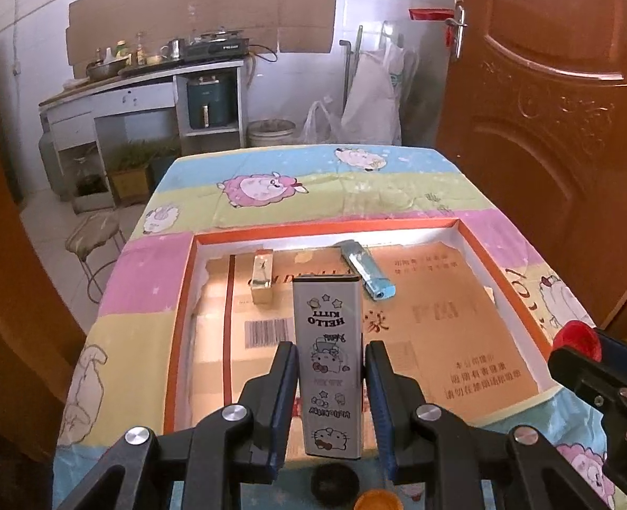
Q: Distance from the spot at pixel (463, 334) to the spot at pixel (486, 96)? Give it in centimeters. Roughly is fine.
A: 79cm
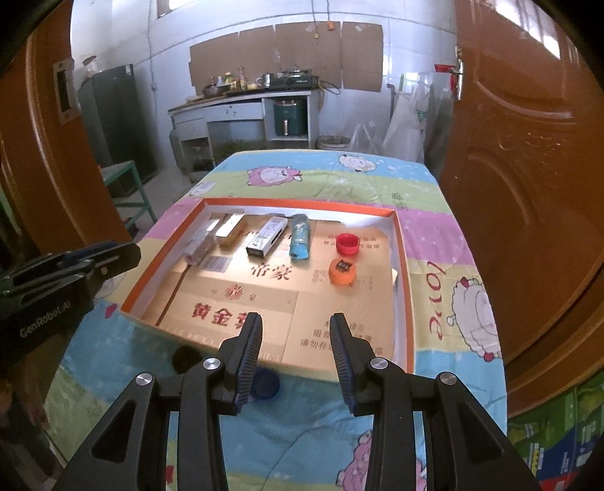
Q: Distance from the spot at pixel (481, 377) to the spot at pixel (237, 317)? Give it in centimeters. Roughly is fine.
A: 27cm
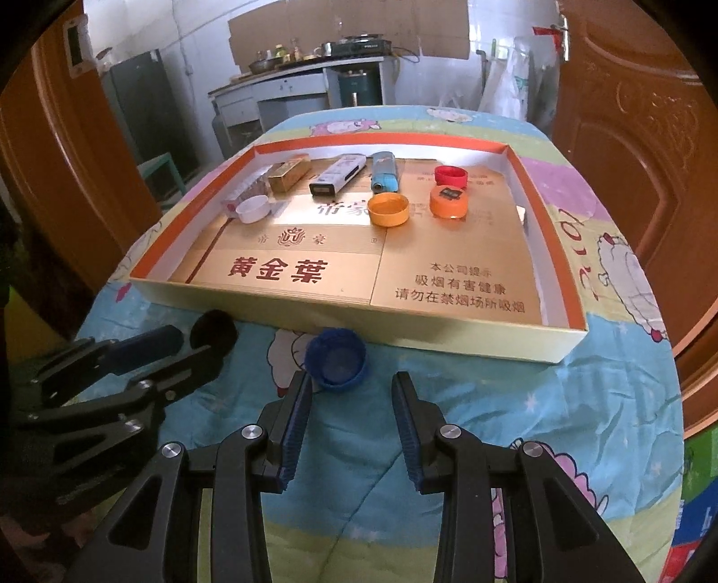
Q: Distance from the spot at pixel (332, 498) to the spot at pixel (467, 390)? Give it in centimeters. Roughly is fine.
A: 8cm
